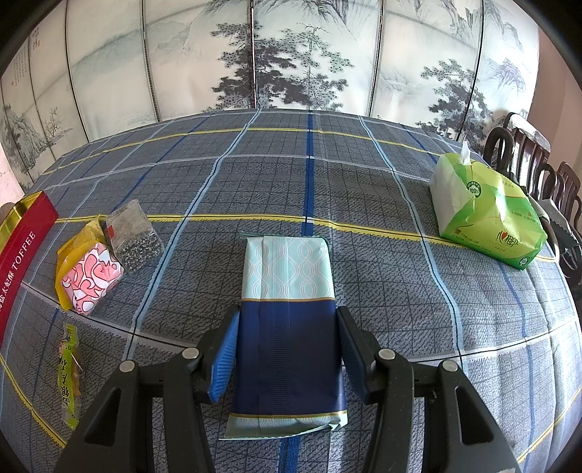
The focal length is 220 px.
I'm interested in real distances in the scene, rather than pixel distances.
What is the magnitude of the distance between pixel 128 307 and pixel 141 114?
3.626ft

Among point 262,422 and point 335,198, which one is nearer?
point 262,422

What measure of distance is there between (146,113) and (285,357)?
46.21 inches

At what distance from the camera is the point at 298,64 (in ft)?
2.048

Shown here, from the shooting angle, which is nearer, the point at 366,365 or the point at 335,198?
the point at 366,365

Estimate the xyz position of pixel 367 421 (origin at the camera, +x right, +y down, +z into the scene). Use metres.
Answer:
(0.041, 0.086, 0.084)

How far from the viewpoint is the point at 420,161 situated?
0.270 m

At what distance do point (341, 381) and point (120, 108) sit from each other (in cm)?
127.7

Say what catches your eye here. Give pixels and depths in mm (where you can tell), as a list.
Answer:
- red side panel [22,262]
- pink patterned packet [92,280]
- green packet [71,374]
- green tissue pack [483,215]
- checked tablecloth [400,291]: 134 mm

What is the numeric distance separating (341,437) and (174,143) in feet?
1.306

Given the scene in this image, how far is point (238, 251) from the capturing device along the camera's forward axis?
0.155m

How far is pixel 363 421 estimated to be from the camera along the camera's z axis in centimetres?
8.4

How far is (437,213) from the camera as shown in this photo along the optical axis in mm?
184

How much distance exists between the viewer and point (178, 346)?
0.110 metres

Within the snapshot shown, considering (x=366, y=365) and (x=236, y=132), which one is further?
(x=236, y=132)

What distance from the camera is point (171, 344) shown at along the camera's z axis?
11.1 centimetres

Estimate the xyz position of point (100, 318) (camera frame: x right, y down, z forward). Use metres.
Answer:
(-0.134, 0.048, 0.114)

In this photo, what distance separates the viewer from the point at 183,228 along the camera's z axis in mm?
171
